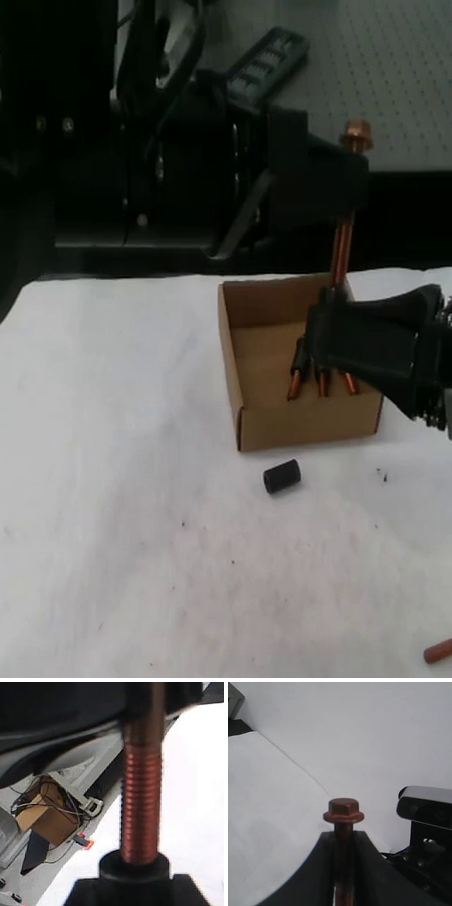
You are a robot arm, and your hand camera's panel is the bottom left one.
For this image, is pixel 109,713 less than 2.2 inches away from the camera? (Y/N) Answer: N.
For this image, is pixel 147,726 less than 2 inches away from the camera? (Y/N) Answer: N.
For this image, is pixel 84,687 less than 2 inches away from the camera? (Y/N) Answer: N.
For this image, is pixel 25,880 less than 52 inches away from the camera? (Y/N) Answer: N.
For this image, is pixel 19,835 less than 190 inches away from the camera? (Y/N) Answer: Y.
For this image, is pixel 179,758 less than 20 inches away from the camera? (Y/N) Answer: N.
